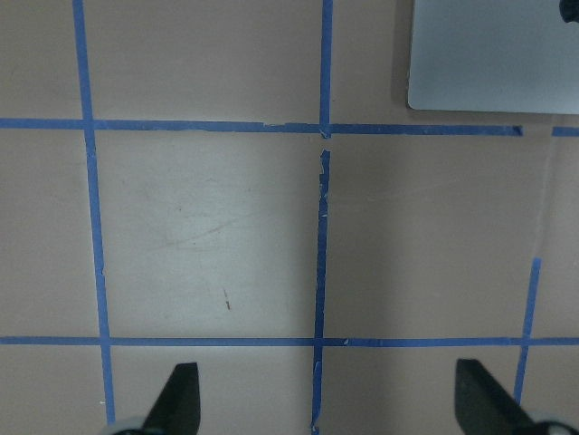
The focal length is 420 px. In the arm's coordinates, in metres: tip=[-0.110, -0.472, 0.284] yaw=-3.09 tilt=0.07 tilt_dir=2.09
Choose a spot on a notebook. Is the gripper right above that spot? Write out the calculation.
Notebook: at (493, 54)
Spot straight below the gripper: (296, 224)
Offset right in the picture ≈ 0.199 m
Offset up in the picture ≈ 0.169 m
Picture right, in the arm's axes = (cos(yaw), sin(yaw)) = (cos(-3.09), sin(-3.09)) = (-0.999, -0.052)
Picture up, in the arm's axes = (-sin(yaw), cos(yaw)) = (0.052, -0.999)
Move = offset right × picture right + offset up × picture up = 0.199 × (-0.999, -0.052) + 0.169 × (0.052, -0.999) = (-0.190, -0.179) m
Goal = tip + move = (-0.110, -0.472) + (-0.190, -0.179) = (-0.300, -0.651) m
Length of the move = √((-0.190)² + (-0.179)²) = 0.261 m
Lined up (within 0.02 m)? 0.261 ≥ 0.02, so no
